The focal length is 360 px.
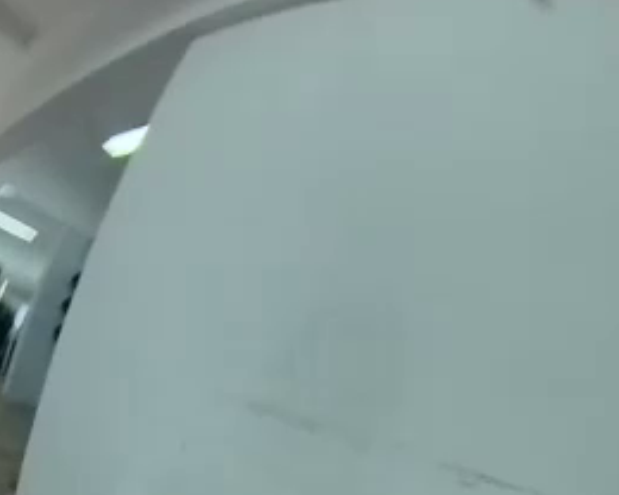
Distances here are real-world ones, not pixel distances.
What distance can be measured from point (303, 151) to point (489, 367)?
20.44 inches

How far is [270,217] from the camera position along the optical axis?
705 mm

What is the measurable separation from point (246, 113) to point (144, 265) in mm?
442

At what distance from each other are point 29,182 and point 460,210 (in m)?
4.488

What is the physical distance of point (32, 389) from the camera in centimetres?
325.5

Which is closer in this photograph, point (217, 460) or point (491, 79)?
point (217, 460)

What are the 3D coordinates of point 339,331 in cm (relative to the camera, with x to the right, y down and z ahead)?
(4.7, 12.4, 54.5)

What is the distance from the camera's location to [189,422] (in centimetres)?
54.7

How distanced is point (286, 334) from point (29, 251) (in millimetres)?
4347

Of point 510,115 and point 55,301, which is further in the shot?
point 55,301

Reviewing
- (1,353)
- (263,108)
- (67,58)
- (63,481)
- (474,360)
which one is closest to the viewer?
(474,360)

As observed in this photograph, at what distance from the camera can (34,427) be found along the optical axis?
679mm

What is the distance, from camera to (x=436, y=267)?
54.8 cm

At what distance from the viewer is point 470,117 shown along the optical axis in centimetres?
66.4

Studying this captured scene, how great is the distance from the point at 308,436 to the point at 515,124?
617 millimetres

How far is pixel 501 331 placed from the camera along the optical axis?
47.3 cm

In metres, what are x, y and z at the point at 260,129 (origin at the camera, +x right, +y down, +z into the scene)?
(-0.103, -0.269, 0.846)

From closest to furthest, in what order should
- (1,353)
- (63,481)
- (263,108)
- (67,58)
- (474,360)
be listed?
1. (474,360)
2. (63,481)
3. (263,108)
4. (67,58)
5. (1,353)

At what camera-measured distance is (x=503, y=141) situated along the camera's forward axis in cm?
61.8

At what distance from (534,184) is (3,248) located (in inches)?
183.43

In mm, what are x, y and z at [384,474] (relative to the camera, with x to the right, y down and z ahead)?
(113, 289, 419)

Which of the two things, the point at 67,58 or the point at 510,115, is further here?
the point at 67,58

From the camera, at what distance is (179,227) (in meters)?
0.795
